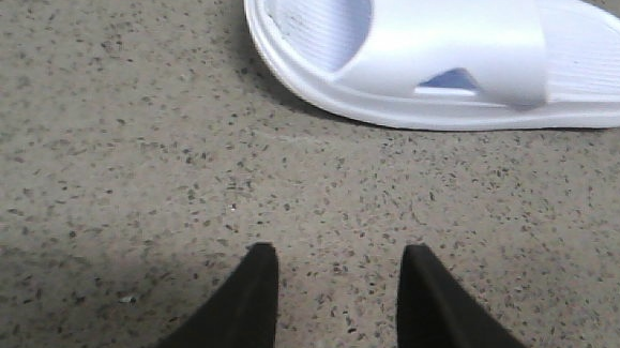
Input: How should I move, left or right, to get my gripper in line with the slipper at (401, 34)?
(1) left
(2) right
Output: (2)
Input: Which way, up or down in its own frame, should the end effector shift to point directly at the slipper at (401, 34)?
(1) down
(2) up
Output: (2)
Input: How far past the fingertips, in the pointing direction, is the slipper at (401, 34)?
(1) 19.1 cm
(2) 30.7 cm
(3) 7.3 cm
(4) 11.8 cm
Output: (4)
